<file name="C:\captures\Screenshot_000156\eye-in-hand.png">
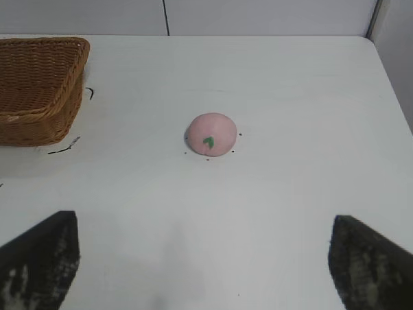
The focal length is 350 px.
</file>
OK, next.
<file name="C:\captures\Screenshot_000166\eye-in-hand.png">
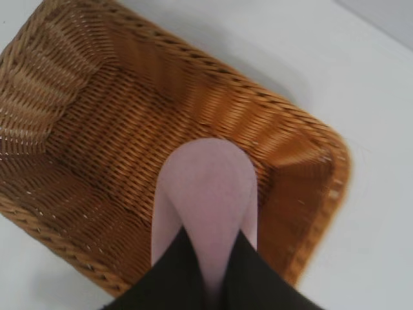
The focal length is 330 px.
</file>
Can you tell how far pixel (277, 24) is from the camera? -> 25.9 cm
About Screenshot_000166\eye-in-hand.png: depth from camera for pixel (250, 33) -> 25.8 cm
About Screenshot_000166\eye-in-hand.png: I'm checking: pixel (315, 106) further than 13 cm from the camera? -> Yes
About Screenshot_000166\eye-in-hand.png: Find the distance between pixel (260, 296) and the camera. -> 6.9 cm
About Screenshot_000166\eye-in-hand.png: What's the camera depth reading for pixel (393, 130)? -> 24.7 cm
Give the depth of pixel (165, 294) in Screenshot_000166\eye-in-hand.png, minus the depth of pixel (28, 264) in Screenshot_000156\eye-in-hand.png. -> -2.1 cm
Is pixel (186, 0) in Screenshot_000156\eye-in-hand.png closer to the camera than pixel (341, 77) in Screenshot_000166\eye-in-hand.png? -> No
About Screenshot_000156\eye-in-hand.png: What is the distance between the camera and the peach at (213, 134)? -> 46.1 cm
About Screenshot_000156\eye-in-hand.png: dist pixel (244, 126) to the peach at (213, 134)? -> 7.4 cm
